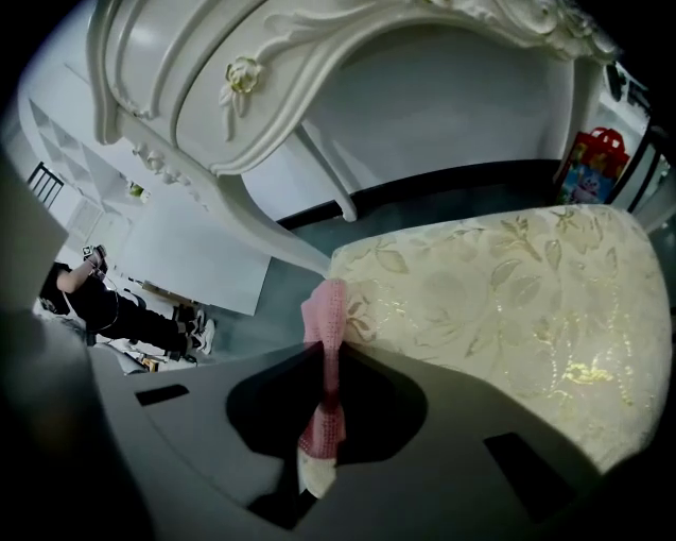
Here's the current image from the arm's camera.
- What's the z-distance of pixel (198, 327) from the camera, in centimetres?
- 125.3cm.
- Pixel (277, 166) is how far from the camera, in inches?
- 23.1in.
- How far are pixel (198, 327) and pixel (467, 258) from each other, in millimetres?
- 1963mm.
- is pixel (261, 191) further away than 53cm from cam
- Yes.
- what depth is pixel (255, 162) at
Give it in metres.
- 0.128m.
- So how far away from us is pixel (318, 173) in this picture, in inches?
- 19.7in.
